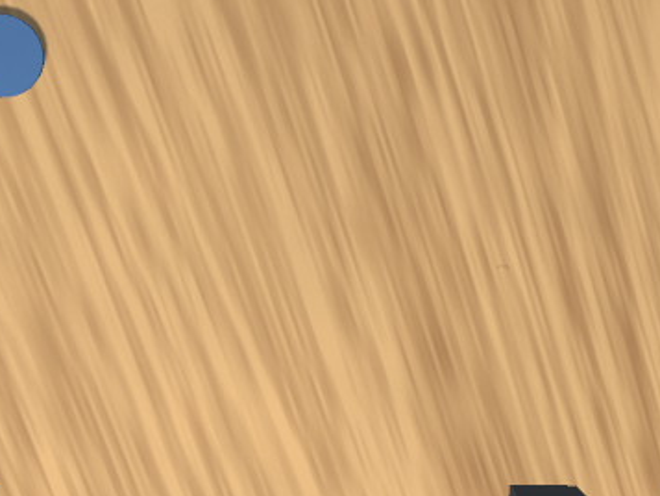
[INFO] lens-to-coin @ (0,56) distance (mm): 203
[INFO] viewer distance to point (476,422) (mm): 240
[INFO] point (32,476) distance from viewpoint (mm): 223
